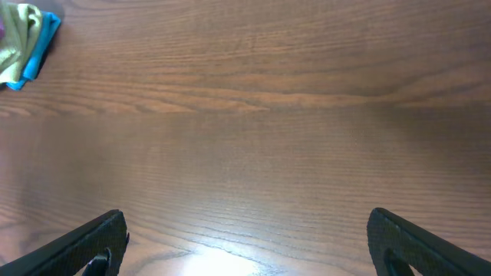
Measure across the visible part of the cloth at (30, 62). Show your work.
Real span ≈ 16.4 cm
Edge pixels: (17, 90), (54, 14)
Span in the image = sqrt((54 - 17)^2 + (90 - 14)^2) = 85 px
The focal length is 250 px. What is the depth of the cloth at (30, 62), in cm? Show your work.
Distance = focal length * real span / span in the image = 250 * 16.4 / 85 = 48.2 cm
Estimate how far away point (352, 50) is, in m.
0.30
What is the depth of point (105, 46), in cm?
43.6
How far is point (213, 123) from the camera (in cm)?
33.3
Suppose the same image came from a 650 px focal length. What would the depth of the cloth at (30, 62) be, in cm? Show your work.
Distance = focal length * real span / span in the image = 650 * 16.4 / 85 = 125.4 cm
